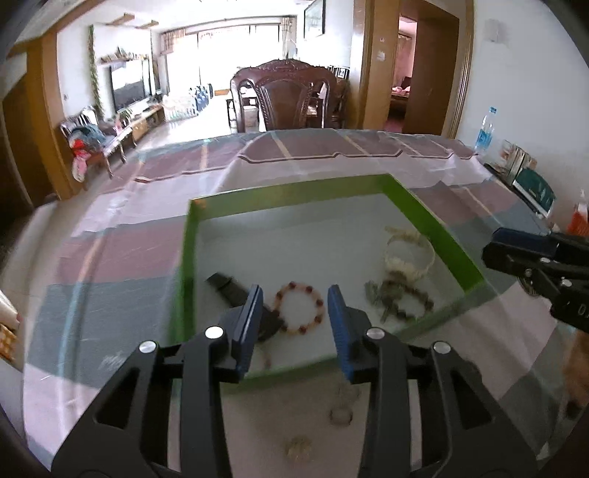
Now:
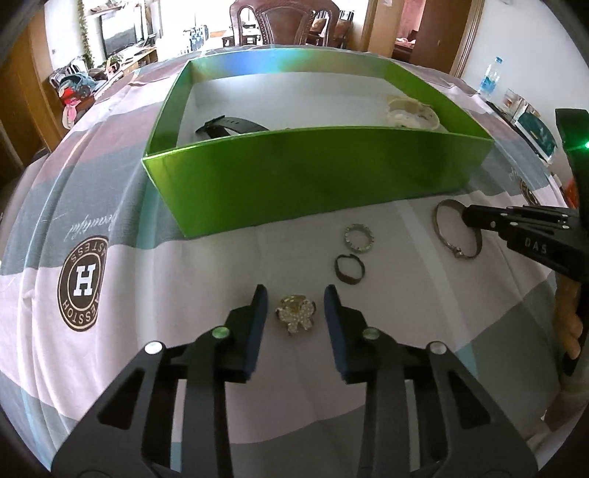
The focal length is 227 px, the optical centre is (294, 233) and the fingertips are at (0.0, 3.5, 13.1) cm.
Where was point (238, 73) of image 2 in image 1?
[241, 211]
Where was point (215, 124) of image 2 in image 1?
[228, 288]
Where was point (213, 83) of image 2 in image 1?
[217, 220]
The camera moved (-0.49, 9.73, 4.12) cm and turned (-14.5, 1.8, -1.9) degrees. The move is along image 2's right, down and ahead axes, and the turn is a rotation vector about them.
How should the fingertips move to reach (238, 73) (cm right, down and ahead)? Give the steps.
In image 1: (241, 211)
Lens distortion: too large to triangulate
Depth ≈ 22.2 cm
Right of the camera ≈ -6.9 cm
Down from the camera ≈ -19.6 cm
From the fingertips = (right, down, depth) - fingertips = (-6.9, -19.6, 22.2) - (0.0, 3.5, 13.1) = (-6.9, -23.1, 9.1) cm
Between the fingers? no
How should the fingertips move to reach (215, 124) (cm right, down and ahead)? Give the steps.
In image 1: (228, 288)
Lens distortion: too large to triangulate
Depth ≈ 17.5 cm
Right of the camera ≈ -7.0 cm
Down from the camera ≈ -9.6 cm
From the fingertips = (right, down, depth) - fingertips = (-7.0, -9.6, 17.5) - (0.0, 3.5, 13.1) = (-7.0, -13.1, 4.4) cm
Between the fingers? no
